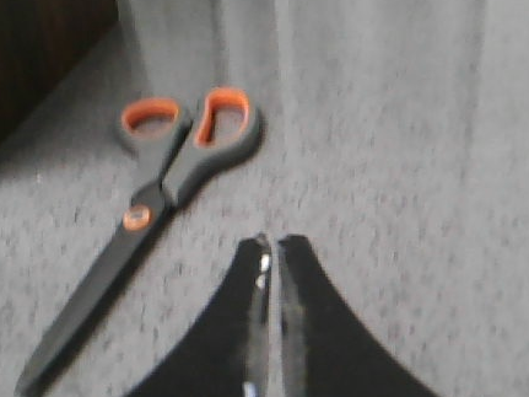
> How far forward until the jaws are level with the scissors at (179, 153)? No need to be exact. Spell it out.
Six inches
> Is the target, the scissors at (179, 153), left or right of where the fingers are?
Left
